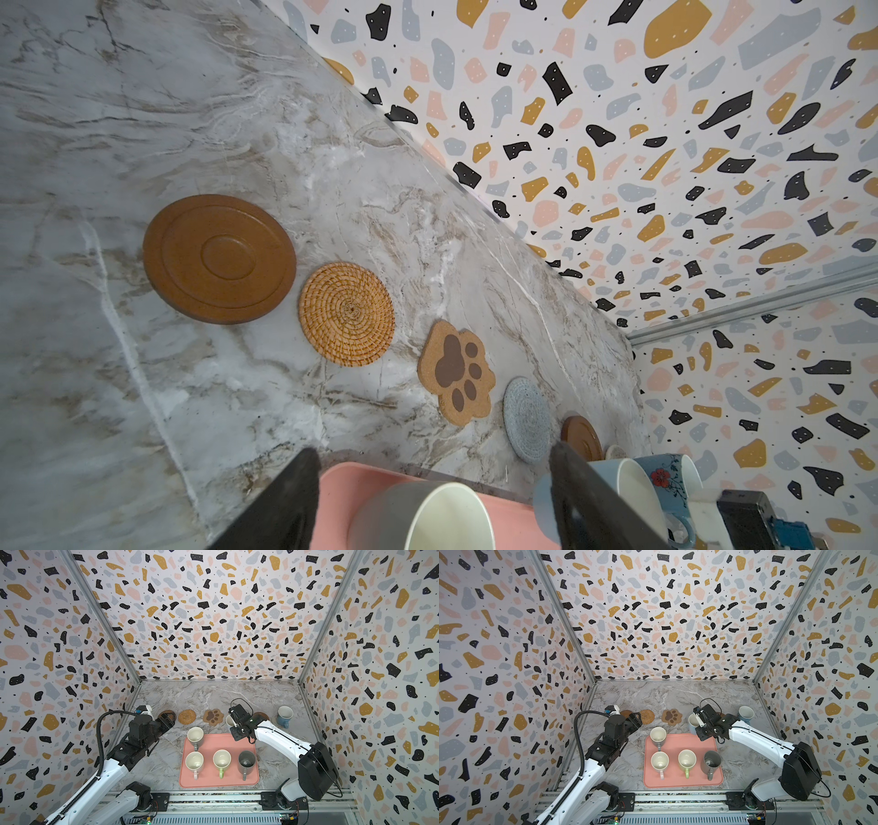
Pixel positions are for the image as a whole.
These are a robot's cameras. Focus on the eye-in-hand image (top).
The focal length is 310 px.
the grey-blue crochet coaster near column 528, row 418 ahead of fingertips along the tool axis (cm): 25.7
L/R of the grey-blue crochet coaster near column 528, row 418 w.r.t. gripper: right
